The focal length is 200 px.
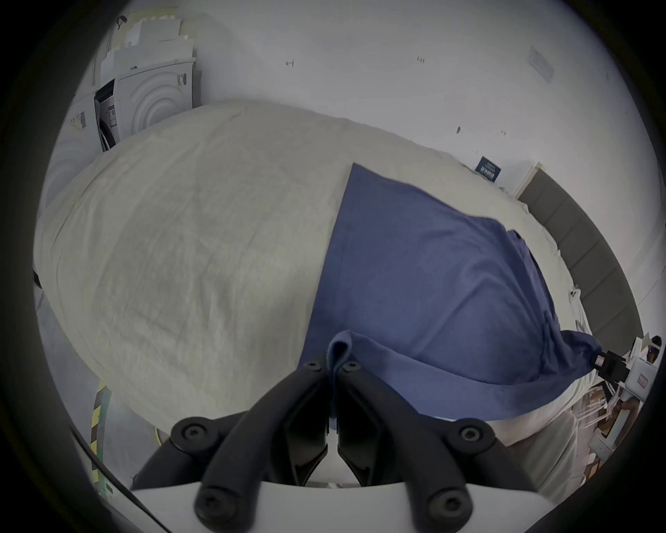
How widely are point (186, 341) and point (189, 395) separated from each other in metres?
0.050

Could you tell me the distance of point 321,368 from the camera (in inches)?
3.46

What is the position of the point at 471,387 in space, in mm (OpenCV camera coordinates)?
(166, 144, 168)

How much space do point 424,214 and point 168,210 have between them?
0.438 meters

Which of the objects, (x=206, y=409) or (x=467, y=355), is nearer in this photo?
(x=206, y=409)

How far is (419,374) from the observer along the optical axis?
165mm

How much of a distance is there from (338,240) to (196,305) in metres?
0.184

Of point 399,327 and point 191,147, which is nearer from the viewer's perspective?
point 399,327

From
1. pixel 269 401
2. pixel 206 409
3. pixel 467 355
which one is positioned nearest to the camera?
pixel 269 401

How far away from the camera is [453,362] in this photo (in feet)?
0.618

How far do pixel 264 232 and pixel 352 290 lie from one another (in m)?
0.128

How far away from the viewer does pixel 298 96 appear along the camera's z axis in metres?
0.788

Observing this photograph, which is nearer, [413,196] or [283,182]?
[283,182]

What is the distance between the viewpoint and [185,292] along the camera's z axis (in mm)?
166

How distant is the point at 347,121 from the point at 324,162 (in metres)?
0.601

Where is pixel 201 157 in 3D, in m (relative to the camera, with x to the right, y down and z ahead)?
(-0.281, -0.233, 0.313)

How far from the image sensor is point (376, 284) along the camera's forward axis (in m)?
0.227

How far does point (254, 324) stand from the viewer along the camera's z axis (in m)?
0.168

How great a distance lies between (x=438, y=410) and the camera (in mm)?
149

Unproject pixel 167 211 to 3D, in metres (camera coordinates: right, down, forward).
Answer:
(-0.247, -0.083, 0.216)

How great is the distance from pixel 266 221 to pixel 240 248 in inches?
2.19

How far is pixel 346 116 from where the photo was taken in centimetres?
84.8

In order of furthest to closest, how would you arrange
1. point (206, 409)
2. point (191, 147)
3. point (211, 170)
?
point (191, 147) → point (211, 170) → point (206, 409)
